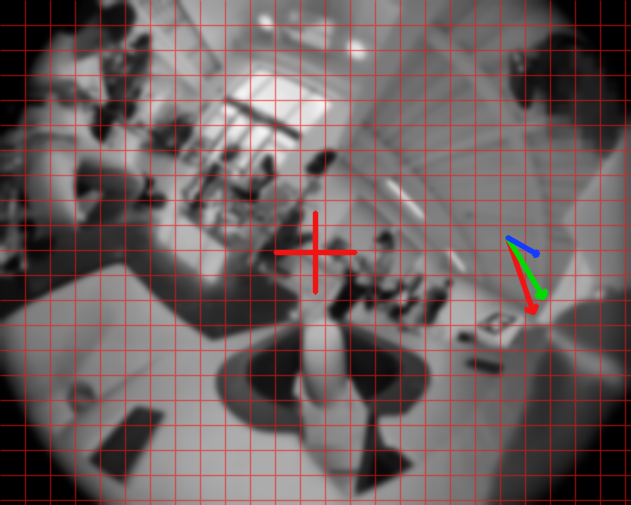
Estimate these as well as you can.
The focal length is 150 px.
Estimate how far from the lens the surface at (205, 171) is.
~6.1 feet.
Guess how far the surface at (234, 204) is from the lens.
~7.3 feet.
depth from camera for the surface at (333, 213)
~13.9 feet.
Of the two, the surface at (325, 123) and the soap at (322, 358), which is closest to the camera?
The soap at (322, 358).
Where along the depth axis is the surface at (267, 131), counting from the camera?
~11.9 feet.
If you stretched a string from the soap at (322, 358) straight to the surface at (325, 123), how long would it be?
~16.5 feet.
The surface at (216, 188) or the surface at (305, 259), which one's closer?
The surface at (305, 259).
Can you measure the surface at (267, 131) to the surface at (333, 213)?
~10.6 feet.
